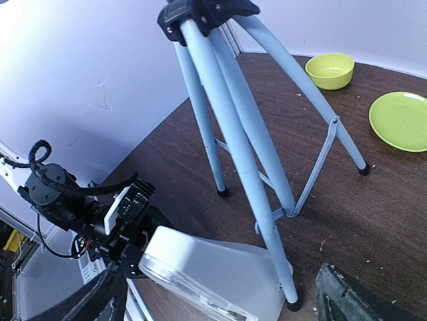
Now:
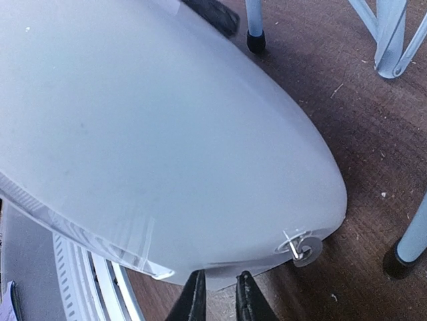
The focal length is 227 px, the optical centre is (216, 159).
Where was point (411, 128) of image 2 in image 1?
[304, 239]
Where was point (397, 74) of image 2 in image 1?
[294, 215]
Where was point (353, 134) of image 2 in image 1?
hidden
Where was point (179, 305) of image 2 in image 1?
on the gripper
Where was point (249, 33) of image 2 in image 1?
[218, 190]
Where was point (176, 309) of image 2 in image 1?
on the gripper
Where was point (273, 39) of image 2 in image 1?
[233, 186]
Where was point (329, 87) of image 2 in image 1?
hidden
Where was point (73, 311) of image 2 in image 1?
out of view
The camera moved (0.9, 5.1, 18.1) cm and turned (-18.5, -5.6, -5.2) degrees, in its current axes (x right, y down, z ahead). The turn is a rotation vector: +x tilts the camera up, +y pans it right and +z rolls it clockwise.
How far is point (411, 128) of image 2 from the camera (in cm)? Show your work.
In image 1: (304, 239)
Lens distortion: too large to triangulate
Depth by eye ≈ 11.8 cm
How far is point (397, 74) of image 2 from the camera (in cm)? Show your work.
In image 1: (294, 215)
Lens distortion: too large to triangulate
Depth by eye ≈ 11.6 cm
